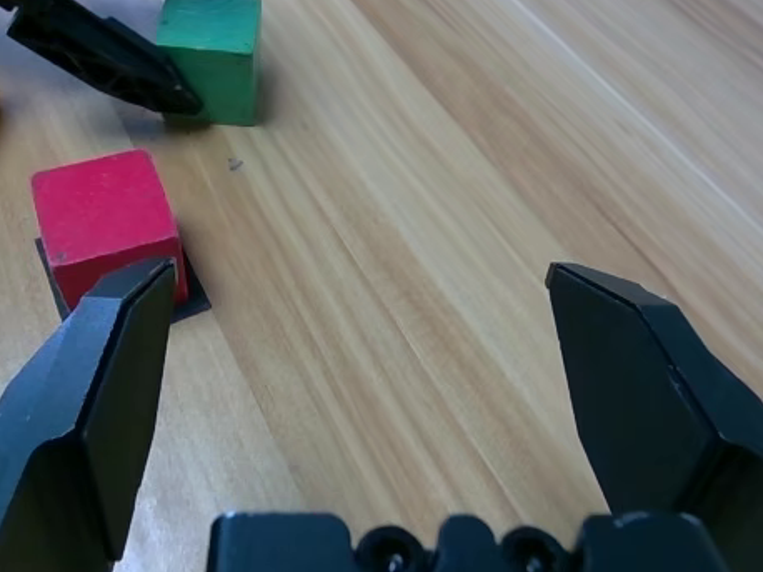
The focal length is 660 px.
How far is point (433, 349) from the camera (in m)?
0.231
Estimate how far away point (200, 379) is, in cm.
21.8
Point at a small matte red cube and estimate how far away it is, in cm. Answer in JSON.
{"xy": [104, 210], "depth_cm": 20.6}
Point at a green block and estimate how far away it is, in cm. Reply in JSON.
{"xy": [210, 27], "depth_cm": 26.4}
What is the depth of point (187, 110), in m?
0.273
